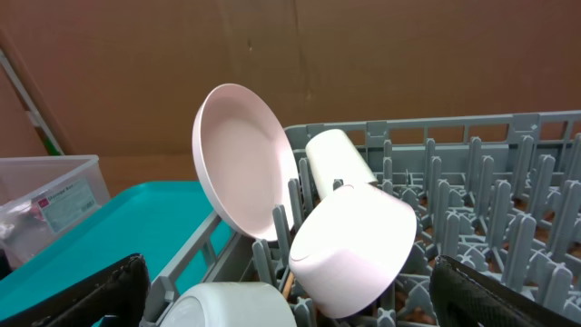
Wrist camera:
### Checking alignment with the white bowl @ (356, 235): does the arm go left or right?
Should be right.

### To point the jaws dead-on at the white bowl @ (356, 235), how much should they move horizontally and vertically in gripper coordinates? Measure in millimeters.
The gripper should go 48 mm to the right and 62 mm down.

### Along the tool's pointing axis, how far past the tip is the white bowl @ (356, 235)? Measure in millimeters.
The white bowl @ (356, 235) is 96 mm ahead.

